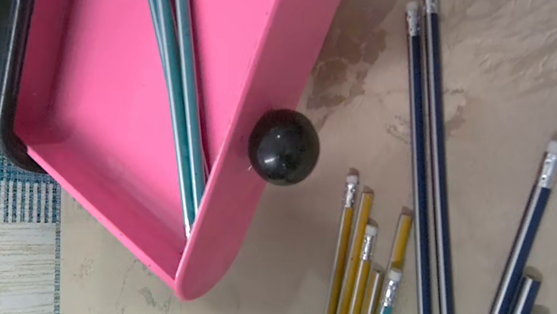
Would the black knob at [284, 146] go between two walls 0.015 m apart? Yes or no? no
